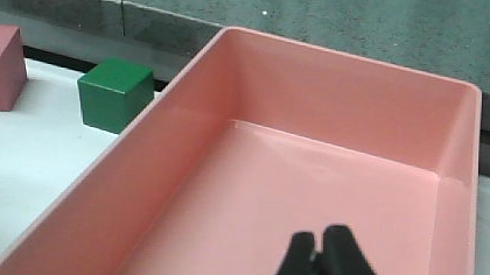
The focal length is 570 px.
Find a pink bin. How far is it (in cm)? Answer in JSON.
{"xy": [275, 138], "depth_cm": 56.4}
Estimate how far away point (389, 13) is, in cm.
63.0
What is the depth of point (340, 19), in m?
0.60
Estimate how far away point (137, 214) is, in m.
0.42
